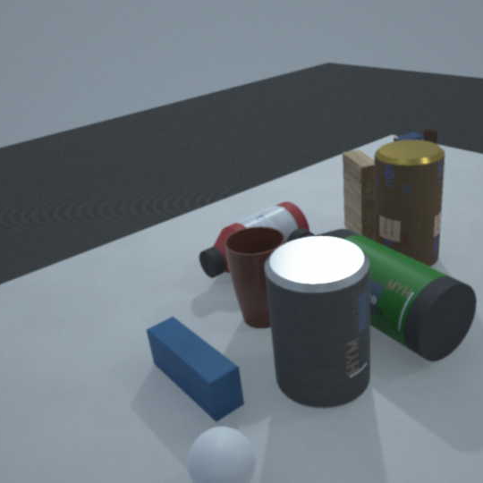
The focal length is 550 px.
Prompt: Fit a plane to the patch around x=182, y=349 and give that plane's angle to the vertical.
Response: 90 degrees

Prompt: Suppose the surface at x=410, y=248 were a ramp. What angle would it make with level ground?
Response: 90 degrees

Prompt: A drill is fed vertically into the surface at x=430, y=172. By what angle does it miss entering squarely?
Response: 90 degrees

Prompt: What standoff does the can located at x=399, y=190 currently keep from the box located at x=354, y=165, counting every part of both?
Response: 15 millimetres

